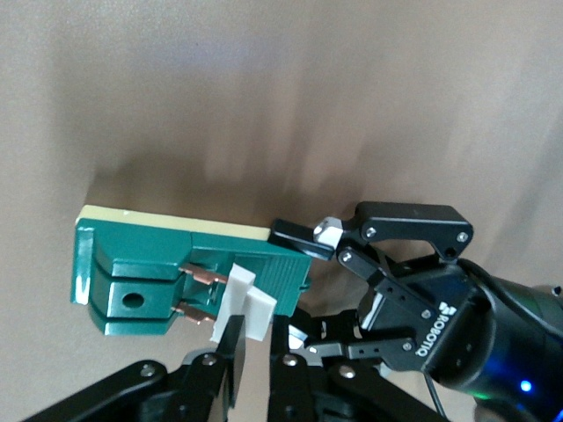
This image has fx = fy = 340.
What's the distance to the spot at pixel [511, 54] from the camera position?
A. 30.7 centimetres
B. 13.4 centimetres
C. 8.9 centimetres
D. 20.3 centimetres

D

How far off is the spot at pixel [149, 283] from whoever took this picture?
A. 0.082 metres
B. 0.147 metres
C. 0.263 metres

B

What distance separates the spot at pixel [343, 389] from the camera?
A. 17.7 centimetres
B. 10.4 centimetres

B

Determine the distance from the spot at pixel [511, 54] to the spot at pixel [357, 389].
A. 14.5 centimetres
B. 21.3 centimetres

B

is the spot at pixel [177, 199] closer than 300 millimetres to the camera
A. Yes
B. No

A

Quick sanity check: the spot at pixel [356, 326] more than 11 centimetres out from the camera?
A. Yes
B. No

A

